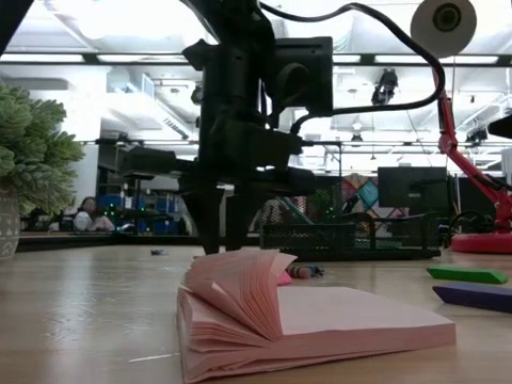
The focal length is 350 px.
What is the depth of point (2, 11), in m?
0.38
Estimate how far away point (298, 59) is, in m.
0.32
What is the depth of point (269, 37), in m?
0.33
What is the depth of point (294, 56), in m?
0.32
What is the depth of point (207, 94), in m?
0.33
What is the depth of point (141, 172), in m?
0.27
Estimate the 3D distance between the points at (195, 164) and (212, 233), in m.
0.06
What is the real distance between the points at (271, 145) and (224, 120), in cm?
5.8
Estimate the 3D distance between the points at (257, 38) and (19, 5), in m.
0.29
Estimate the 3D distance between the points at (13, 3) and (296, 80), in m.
0.34
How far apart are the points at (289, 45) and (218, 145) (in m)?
0.13
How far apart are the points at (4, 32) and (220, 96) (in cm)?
28.5
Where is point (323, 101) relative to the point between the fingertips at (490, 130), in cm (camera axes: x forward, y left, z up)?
-8.8, 20.6, 1.2
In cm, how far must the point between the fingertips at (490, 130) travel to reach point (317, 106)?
22.7
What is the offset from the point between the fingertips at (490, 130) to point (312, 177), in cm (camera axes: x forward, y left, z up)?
-6.0, 21.7, -6.0
